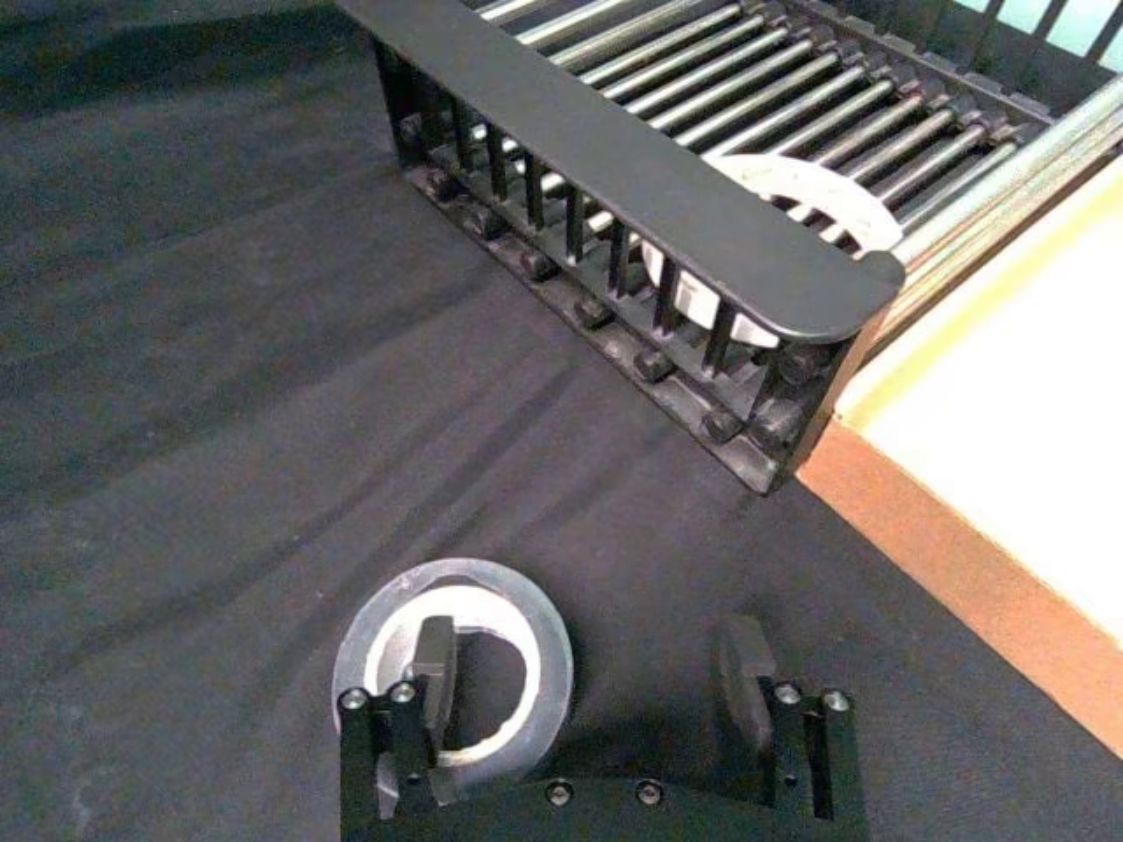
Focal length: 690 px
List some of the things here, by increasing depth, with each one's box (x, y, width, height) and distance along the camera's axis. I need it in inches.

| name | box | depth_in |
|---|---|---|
| black dish rack | [340, 0, 783, 493] | 7.2 |
| gray tape roll | [332, 558, 242, 237] | 7.3 |
| white tape roll | [642, 154, 260, 193] | 10.2 |

